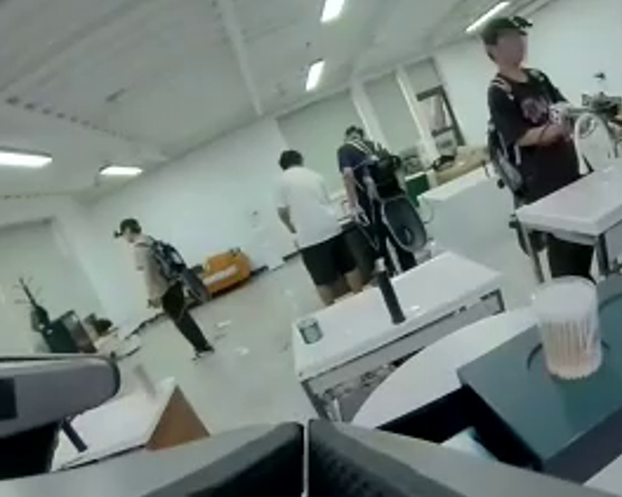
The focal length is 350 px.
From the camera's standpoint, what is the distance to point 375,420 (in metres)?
0.47

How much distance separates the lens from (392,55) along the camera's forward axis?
17.526 ft

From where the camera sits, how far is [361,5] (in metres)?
3.87

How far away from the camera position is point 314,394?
3.614 feet

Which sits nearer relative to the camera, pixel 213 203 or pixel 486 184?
pixel 486 184

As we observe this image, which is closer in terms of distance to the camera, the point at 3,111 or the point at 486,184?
the point at 3,111

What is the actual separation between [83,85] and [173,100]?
142.8cm

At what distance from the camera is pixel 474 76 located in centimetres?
539.4

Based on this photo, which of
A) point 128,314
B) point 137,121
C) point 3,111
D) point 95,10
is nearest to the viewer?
point 95,10

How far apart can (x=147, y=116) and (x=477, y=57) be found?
527.5 cm

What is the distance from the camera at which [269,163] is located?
5543 mm

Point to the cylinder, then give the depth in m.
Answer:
(571,330), 0.273 m

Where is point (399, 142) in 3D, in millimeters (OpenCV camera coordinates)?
(1442, -1728, 5607)

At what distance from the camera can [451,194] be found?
11.932 feet

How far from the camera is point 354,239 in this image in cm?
287.4

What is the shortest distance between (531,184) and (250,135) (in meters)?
4.58

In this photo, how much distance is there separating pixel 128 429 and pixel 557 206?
1955mm

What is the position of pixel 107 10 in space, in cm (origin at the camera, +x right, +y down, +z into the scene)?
(-144.2, -170.2, 205.4)
